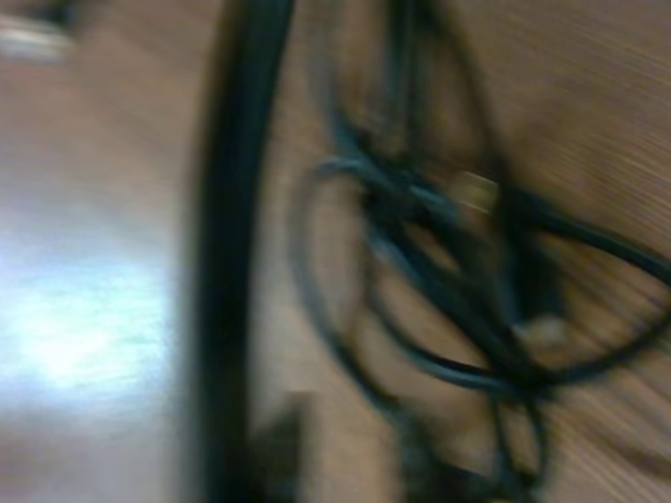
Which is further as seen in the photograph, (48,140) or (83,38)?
(83,38)

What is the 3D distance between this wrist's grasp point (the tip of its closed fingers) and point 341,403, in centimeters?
9.2

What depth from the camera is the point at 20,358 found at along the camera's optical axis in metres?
0.26

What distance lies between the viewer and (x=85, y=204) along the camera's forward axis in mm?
278

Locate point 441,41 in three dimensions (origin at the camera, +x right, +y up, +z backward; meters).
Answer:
(0.051, 0.102, -0.216)

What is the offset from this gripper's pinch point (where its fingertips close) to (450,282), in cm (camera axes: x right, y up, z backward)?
(4.2, 2.2, -8.2)

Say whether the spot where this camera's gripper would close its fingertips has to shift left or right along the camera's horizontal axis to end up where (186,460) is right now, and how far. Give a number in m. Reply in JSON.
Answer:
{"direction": "left", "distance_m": 0.069}

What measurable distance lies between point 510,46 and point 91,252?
0.806 feet

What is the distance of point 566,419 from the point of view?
5.95 inches

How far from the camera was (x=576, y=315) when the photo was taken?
0.16m

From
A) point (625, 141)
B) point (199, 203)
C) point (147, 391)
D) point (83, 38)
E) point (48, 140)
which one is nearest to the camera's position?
point (625, 141)

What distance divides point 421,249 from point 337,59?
0.386 feet

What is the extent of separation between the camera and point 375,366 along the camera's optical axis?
0.597 ft

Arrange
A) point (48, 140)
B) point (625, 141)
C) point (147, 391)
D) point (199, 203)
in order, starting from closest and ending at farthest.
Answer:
1. point (625, 141)
2. point (147, 391)
3. point (199, 203)
4. point (48, 140)

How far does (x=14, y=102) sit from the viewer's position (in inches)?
13.44

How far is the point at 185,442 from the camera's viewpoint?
0.20 meters

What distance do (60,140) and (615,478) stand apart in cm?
35.1

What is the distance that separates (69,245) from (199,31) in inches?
6.02

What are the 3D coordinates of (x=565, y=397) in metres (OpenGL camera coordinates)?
(0.080, -0.051, -0.153)

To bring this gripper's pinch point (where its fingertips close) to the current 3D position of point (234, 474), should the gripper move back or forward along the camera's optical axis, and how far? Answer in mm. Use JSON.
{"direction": "back", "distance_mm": 33}

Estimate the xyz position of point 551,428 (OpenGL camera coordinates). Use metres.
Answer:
(0.074, -0.061, -0.152)

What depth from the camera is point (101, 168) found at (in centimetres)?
28.2

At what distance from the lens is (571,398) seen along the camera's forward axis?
153 mm

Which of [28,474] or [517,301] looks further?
[28,474]

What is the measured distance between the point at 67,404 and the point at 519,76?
0.27m

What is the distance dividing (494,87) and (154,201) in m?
0.19

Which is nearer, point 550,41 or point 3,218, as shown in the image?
point 550,41
